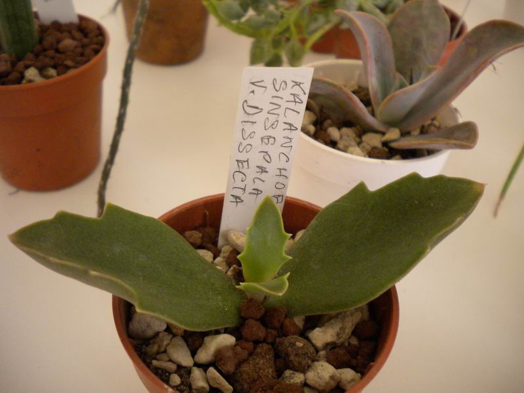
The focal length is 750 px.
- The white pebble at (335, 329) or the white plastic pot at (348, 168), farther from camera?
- the white plastic pot
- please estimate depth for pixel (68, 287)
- 33.6 cm
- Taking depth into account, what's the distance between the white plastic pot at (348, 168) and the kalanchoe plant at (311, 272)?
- 6.7 cm
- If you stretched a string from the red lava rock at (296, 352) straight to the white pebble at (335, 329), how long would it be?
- 1.8 cm
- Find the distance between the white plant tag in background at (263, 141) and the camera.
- 27.5 cm
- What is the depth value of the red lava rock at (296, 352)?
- 25.7 cm
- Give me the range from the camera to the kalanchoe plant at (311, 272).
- 26.3 cm
